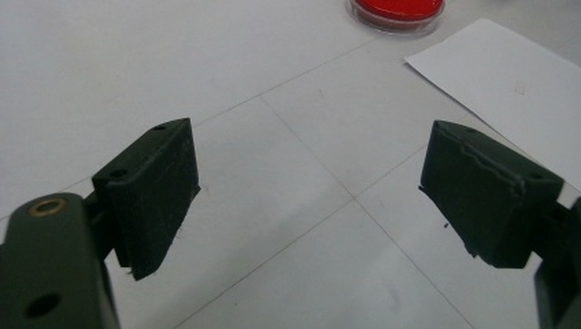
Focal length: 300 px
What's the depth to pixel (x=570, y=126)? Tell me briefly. The camera is separated from pixel (x=570, y=126) by 7.5in.
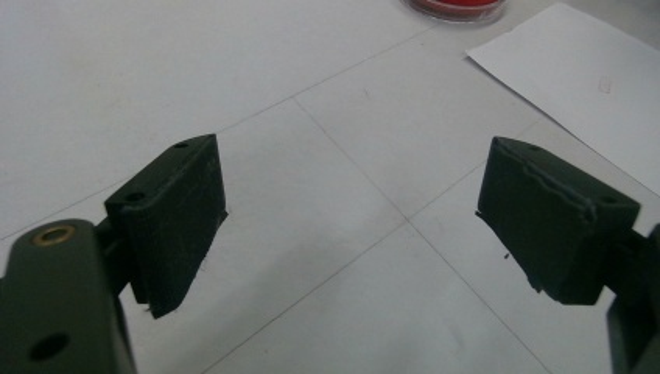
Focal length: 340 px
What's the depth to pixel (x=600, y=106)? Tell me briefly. The camera is separated from pixel (x=600, y=106) by 7.4in.
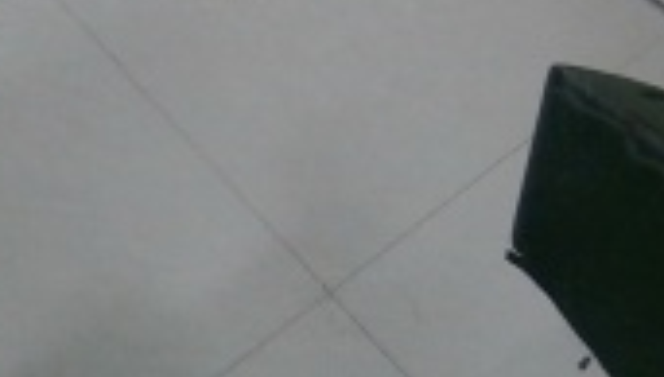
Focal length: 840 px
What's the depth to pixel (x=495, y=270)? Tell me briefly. The camera is separated from pixel (x=495, y=270) by 6.3in.
